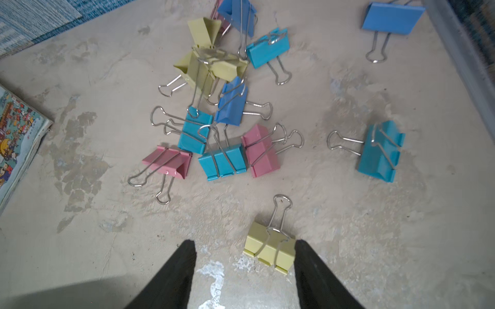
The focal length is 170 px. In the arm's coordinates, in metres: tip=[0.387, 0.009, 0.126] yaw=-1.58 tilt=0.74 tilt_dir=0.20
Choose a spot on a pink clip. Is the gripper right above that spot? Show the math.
Pink clip: at (176, 169)
Going straight down, the gripper lands at: (262, 226)
Error right in the image: about -0.101 m
Error up in the image: about 0.060 m
Image right, in the arm's axes = (cos(yaw), sin(yaw)) = (cos(-1.58), sin(-1.58)) = (-0.009, -1.000)
Image up, in the arm's axes = (-sin(yaw), cos(yaw)) = (1.000, -0.009)
Move = error right * image right + error up * image up = -0.101 * (-0.009, -1.000) + 0.060 * (1.000, -0.009) = (0.061, 0.100) m
Target = tip + move = (0.387, 0.009) + (0.061, 0.100) = (0.448, 0.109) m
Length of the move = sqrt(0.061^2 + 0.100^2) = 0.117 m
Lined up (within 0.02 m)? 0.117 >= 0.02, so no
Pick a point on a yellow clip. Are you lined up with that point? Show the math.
Yellow clip: at (269, 245)
Going straight down, the gripper lands at: (262, 226)
Error right in the image: about 0.007 m
Error up in the image: about -0.014 m
Image right, in the arm's axes = (cos(yaw), sin(yaw)) = (cos(-1.58), sin(-1.58)) = (-0.009, -1.000)
Image up, in the arm's axes = (-sin(yaw), cos(yaw)) = (1.000, -0.009)
Move = error right * image right + error up * image up = 0.007 * (-0.009, -1.000) + (-0.014) * (1.000, -0.009) = (-0.014, -0.007) m
Target = tip + move = (0.387, 0.009) + (-0.014, -0.007) = (0.373, 0.002) m
Length of the move = sqrt((-0.014)^2 + (-0.007)^2) = 0.016 m
Lined up (within 0.02 m)? 0.016 < 0.02, so yes
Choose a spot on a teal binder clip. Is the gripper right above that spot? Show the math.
Teal binder clip: at (384, 142)
Going straight down, the gripper lands at: (262, 226)
Error right in the image: about 0.123 m
Error up in the image: about 0.079 m
Image right, in the arm's axes = (cos(yaw), sin(yaw)) = (cos(-1.58), sin(-1.58)) = (-0.009, -1.000)
Image up, in the arm's axes = (-sin(yaw), cos(yaw)) = (1.000, -0.009)
Move = error right * image right + error up * image up = 0.123 * (-0.009, -1.000) + 0.079 * (1.000, -0.009) = (0.078, -0.124) m
Target = tip + move = (0.387, 0.009) + (0.078, -0.124) = (0.465, -0.115) m
Length of the move = sqrt(0.078^2 + (-0.124)^2) = 0.146 m
Lined up (within 0.02 m)? 0.146 >= 0.02, so no
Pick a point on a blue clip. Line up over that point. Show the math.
Blue clip: at (229, 10)
Going straight down, the gripper lands at: (262, 226)
Error right in the image: about -0.031 m
Error up in the image: about 0.240 m
Image right, in the arm's axes = (cos(yaw), sin(yaw)) = (cos(-1.58), sin(-1.58)) = (-0.009, -1.000)
Image up, in the arm's axes = (-sin(yaw), cos(yaw)) = (1.000, -0.009)
Move = error right * image right + error up * image up = -0.031 * (-0.009, -1.000) + 0.240 * (1.000, -0.009) = (0.240, 0.029) m
Target = tip + move = (0.387, 0.009) + (0.240, 0.029) = (0.627, 0.038) m
Length of the move = sqrt(0.240^2 + 0.029^2) = 0.242 m
Lined up already (within 0.02 m)? 0.242 >= 0.02, so no
